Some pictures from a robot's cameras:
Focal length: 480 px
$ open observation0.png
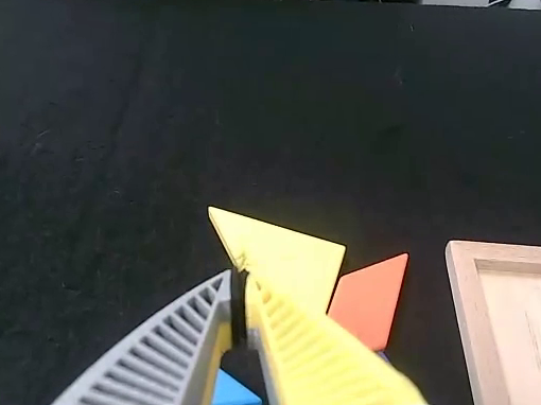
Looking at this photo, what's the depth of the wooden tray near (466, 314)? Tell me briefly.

Looks like 20.0 centimetres.

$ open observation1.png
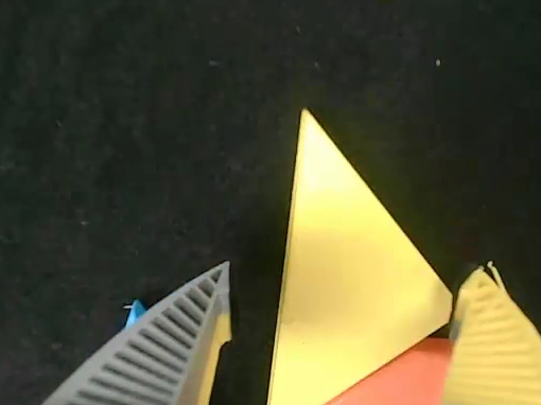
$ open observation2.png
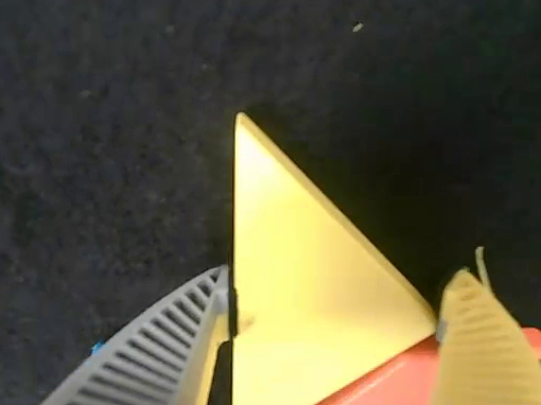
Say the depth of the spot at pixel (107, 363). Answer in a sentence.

The depth is 9.1 centimetres.

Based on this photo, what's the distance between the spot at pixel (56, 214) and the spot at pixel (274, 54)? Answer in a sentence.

That's roughly 5.7 centimetres.

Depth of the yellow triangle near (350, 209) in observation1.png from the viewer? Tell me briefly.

11.0 centimetres, roughly.

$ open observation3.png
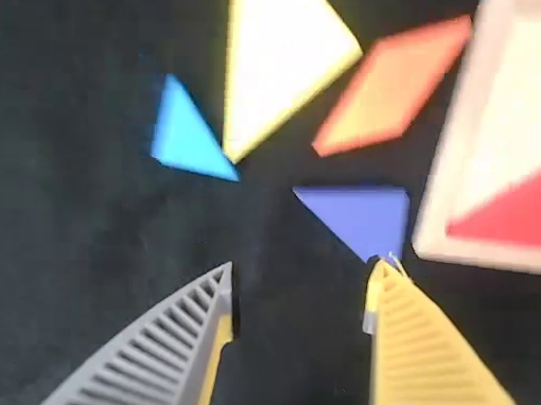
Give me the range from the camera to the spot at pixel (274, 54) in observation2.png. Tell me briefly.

Roughly 8.8 centimetres from the viewpoint.

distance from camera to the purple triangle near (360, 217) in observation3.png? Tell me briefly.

Close to 21.4 centimetres.

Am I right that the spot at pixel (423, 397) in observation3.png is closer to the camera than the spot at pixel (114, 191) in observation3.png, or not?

yes

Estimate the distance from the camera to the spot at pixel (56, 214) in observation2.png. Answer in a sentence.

I'd estimate 10.4 centimetres.

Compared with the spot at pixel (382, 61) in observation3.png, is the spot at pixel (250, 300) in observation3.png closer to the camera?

no

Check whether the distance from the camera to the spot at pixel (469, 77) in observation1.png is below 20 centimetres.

yes

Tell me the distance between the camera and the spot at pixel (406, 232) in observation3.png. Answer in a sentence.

It's 21.8 centimetres away.

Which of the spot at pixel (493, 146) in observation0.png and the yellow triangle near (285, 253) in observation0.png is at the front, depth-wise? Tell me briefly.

The yellow triangle near (285, 253) in observation0.png, I think.

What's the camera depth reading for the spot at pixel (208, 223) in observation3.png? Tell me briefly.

21.5 centimetres or so.

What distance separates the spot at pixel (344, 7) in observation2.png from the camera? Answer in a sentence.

It's about 8.5 centimetres away.

